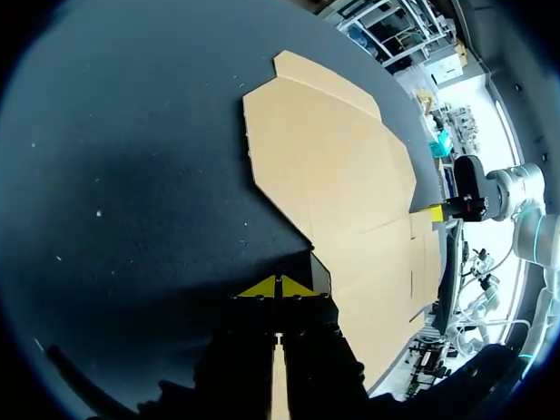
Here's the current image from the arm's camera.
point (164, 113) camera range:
3.2 in
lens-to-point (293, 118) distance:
5.2 in
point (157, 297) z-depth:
2.8 in
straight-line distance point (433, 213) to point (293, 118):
9.4 in
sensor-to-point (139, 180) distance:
2.9 in
